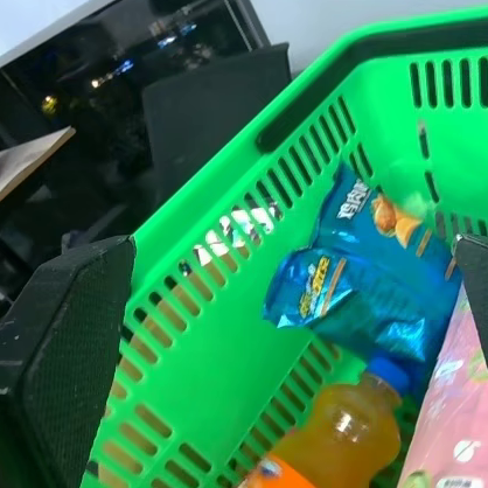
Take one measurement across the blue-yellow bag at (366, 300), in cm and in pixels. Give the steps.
True span ≈ 10.2 cm
Endpoints: (342, 346), (413, 218)
Apparent span = √((413 - 342)² + (346 - 218)²) = 146 px
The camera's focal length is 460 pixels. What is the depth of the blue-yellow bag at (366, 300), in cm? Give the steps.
Depth = focal length · true span / apparent span = 460 · 10.2 / 146 = 32.1 cm
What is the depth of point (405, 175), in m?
0.382
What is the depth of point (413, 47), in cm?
31.1
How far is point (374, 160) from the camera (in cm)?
37.3
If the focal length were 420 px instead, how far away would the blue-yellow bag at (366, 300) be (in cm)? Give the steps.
Depth = focal length · true span / apparent span = 420 · 10.2 / 146 = 29.3 cm
